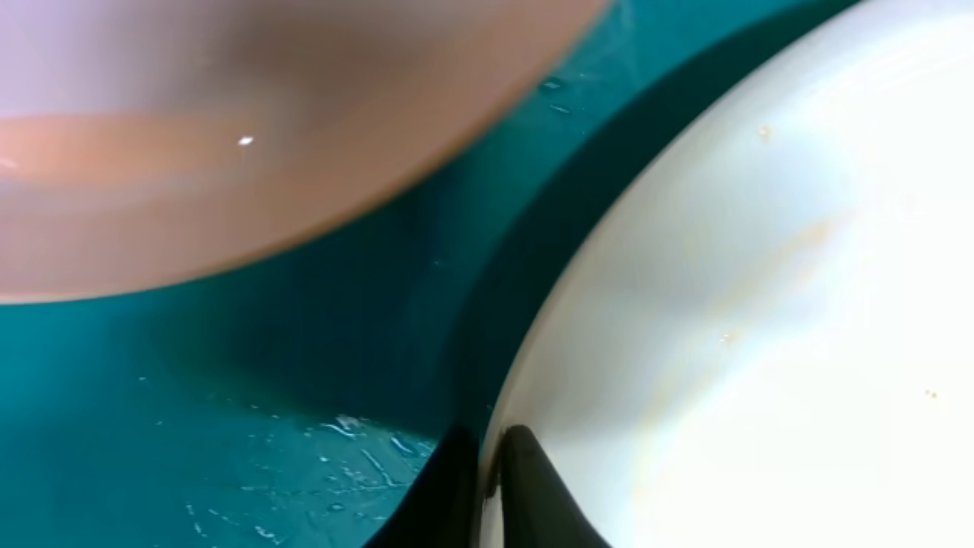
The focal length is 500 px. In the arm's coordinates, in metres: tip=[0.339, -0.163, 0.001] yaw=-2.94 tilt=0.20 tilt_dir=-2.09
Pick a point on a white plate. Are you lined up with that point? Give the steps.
White plate: at (738, 388)
Where the gripper would land: (483, 444)
Gap right in the image ~ 0.056 m
Gap up in the image ~ 0.007 m
Image right, in the arm's axes = (cos(yaw), sin(yaw)) = (cos(-2.94), sin(-2.94)) = (-0.980, -0.200)
Image up, in the arm's axes = (-sin(yaw), cos(yaw)) = (0.200, -0.980)
Move = gap right * image right + gap up * image up = 0.056 * (-0.980, -0.200) + 0.007 * (0.200, -0.980) = (-0.053, -0.018) m
Target = tip + move = (0.339, -0.163) + (-0.053, -0.018) = (0.286, -0.181) m
Distance to move = sqrt((-0.053)**2 + (-0.018)**2) = 0.056 m
Lined up (within 0.02 m)? 0.056 >= 0.02, so no
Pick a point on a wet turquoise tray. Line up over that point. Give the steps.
Wet turquoise tray: at (187, 388)
Where the gripper would land: (483, 444)
Gap right in the image ~ -0.054 m
Gap up in the image ~ 0.013 m
Image right, in the arm's axes = (cos(yaw), sin(yaw)) = (cos(-2.94), sin(-2.94)) = (-0.980, -0.200)
Image up, in the arm's axes = (-sin(yaw), cos(yaw)) = (0.200, -0.980)
Move = gap right * image right + gap up * image up = -0.054 * (-0.980, -0.200) + 0.013 * (0.200, -0.980) = (0.056, -0.002) m
Target = tip + move = (0.339, -0.163) + (0.056, -0.002) = (0.395, -0.165) m
Distance to move = sqrt(0.056**2 + (-0.002)**2) = 0.056 m
Already lined up (within 0.02 m)? 0.056 >= 0.02, so no
